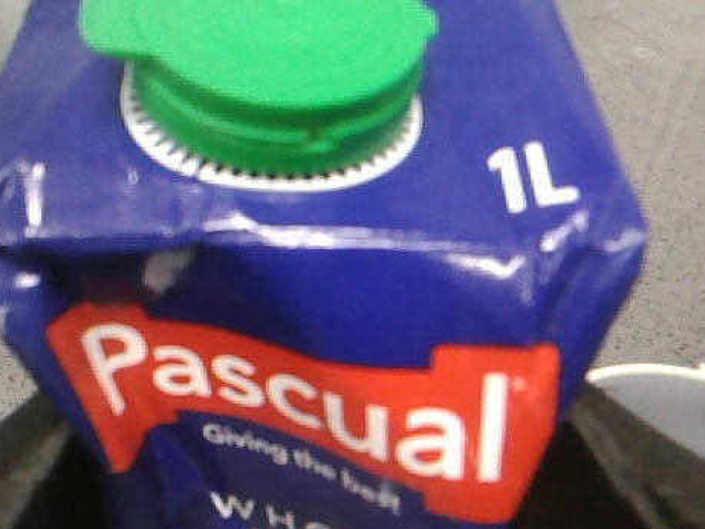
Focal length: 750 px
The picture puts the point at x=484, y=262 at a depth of 2.4 inches.
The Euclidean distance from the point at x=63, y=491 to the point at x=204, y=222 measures 1.6 inches.
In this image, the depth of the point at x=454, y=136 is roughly 2.7 inches.
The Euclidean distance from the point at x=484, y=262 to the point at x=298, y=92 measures 0.8 inches.
